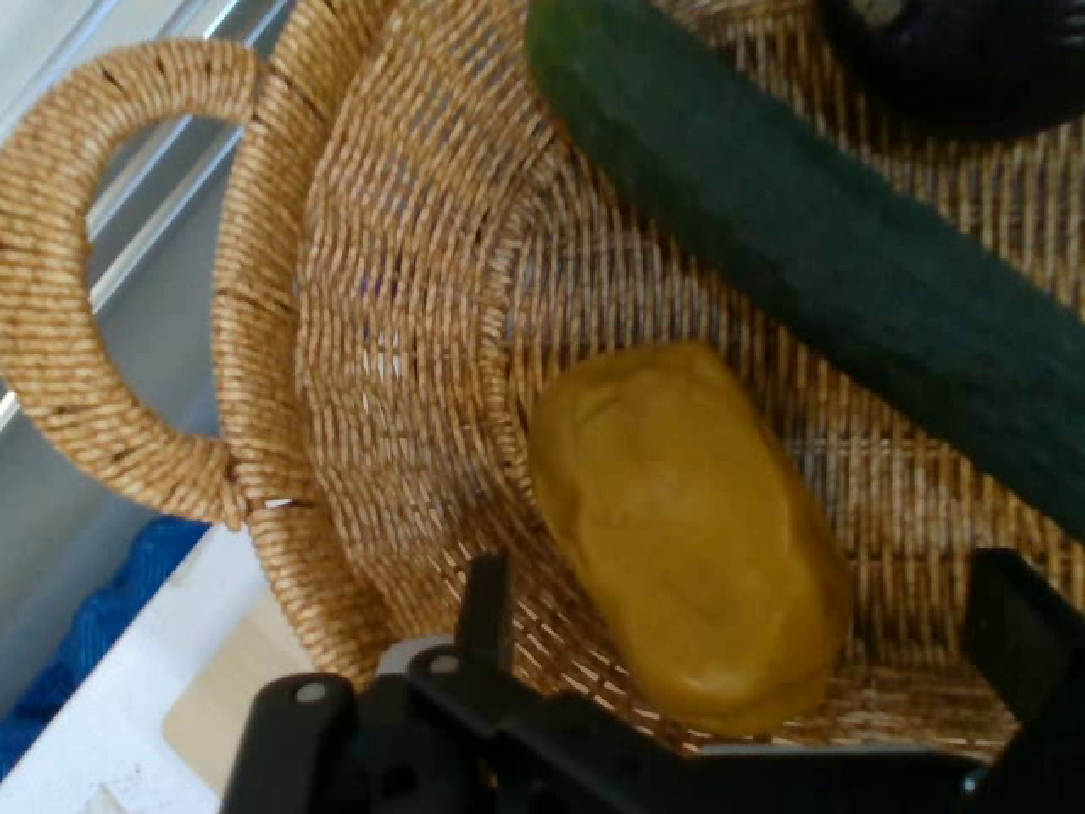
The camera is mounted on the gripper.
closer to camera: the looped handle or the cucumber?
the looped handle
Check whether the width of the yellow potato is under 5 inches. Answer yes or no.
yes
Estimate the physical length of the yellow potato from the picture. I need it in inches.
3.5 inches
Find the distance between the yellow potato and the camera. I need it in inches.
8.5 inches
